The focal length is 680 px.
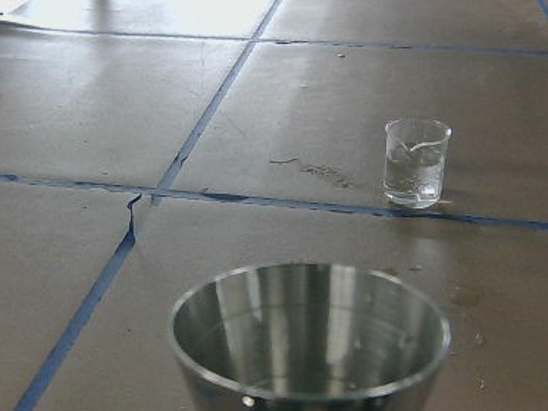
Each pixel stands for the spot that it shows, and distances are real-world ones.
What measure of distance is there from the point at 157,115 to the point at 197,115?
41mm

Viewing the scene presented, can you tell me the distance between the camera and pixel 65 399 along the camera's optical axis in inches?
14.90

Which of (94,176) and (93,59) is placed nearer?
(94,176)

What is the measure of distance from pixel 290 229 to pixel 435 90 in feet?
1.048

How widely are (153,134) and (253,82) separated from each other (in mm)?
161

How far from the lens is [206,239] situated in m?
0.511

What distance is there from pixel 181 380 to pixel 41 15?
2.569 feet

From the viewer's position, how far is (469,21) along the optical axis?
3.165 ft

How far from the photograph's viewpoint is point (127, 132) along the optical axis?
66.9 centimetres

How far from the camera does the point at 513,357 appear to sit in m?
0.407

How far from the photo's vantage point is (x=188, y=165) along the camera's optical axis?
60.9cm

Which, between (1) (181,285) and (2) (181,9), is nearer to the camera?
(1) (181,285)

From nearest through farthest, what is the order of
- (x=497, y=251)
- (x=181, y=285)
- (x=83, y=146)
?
(x=181, y=285)
(x=497, y=251)
(x=83, y=146)

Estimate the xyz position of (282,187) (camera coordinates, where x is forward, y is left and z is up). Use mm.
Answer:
(576, -7, 16)

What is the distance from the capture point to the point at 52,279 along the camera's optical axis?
0.469 metres

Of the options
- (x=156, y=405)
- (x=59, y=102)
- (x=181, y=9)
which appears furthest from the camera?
(x=181, y=9)

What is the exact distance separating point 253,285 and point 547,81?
66.0 cm

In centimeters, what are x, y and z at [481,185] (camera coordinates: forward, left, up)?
(57.7, -17.3, 1.7)

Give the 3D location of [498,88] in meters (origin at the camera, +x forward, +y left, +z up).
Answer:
(0.756, -0.246, 0.128)

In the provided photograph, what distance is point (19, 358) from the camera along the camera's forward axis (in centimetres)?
40.5

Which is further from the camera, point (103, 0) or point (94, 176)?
point (103, 0)

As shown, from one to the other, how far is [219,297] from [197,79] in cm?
60.7

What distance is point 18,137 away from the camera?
0.660 m
